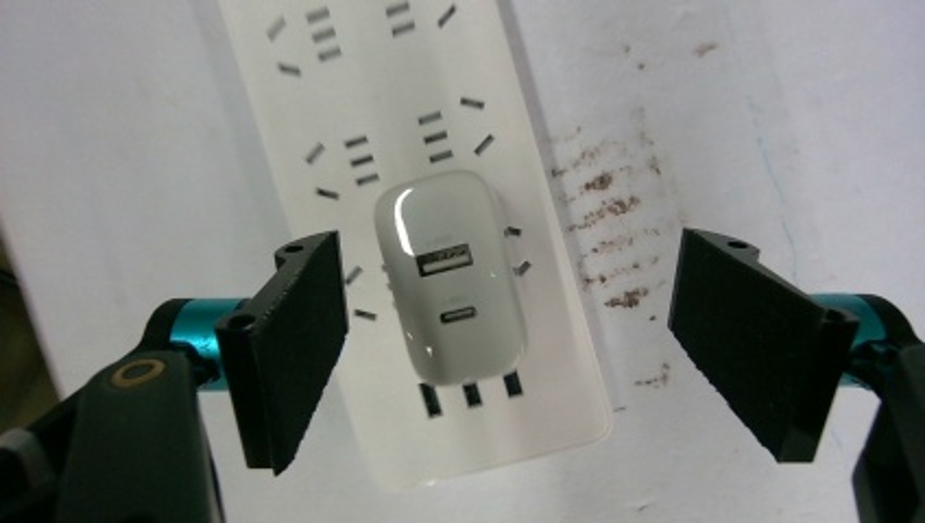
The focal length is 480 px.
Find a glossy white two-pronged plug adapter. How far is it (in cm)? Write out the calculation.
Location: (437, 219)
Edge pixels: (427, 179), (477, 378)
Apparent span = sqrt((477 - 427)^2 + (378 - 179)^2) = 205 px
Real span ≈ 6.1 cm
Depth = focal length * real span / apparent span = 480 * 6.1 / 205 = 14.3 cm
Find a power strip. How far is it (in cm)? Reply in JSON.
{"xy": [382, 88], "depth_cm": 15.1}
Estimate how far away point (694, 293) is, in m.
0.096
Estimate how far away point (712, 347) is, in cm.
9.0
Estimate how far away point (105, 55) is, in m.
0.185
